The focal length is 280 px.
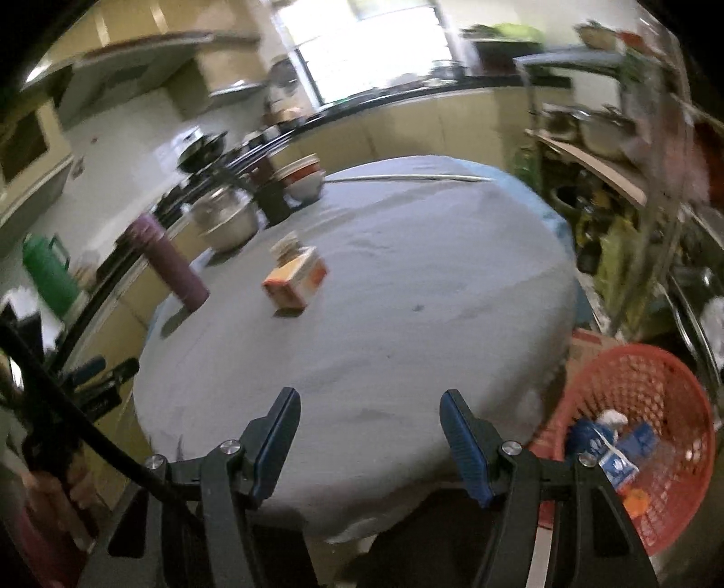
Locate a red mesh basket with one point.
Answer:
(651, 407)

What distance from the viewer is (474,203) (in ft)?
1.336

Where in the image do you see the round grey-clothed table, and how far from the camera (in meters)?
[389,317], 0.302 meters

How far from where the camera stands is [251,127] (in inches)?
70.47

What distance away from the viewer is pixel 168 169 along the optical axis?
3.749 ft

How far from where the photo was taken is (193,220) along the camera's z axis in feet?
1.886

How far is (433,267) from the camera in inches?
13.13

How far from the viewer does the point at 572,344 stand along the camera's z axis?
1.230 ft

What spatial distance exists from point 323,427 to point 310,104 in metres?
2.317

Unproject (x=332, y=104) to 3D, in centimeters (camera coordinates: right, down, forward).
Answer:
(-26.6, -169.0, 170.1)

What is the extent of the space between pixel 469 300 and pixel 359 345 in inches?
4.87

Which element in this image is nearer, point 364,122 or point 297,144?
point 364,122

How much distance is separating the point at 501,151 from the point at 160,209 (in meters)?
1.704

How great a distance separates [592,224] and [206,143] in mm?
1617

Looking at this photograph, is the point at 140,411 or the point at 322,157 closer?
the point at 140,411

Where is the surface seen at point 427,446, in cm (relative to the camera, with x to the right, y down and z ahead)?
(4.7, 9.8, 19.6)

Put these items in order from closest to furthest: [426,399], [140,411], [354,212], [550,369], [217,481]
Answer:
[217,481] < [426,399] < [550,369] < [140,411] < [354,212]

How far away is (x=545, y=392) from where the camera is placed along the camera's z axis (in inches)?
11.75

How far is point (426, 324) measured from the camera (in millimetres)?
277
